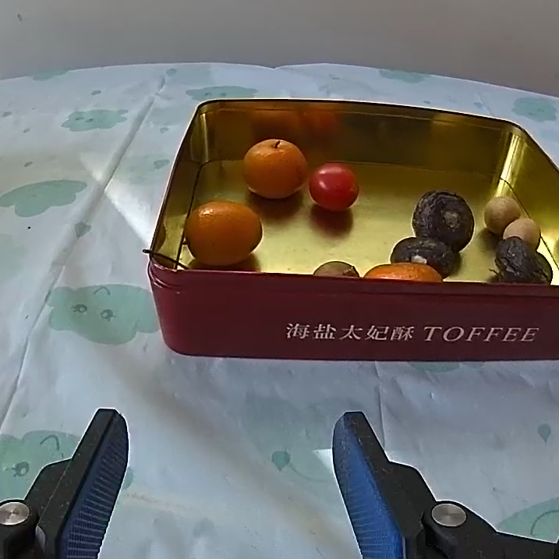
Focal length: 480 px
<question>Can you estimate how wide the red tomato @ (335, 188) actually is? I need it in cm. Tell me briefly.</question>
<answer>The real width of the red tomato @ (335, 188) is roughly 3.1 cm.</answer>
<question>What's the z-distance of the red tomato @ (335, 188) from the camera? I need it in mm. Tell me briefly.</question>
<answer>The camera is separated from the red tomato @ (335, 188) by 280 mm.</answer>
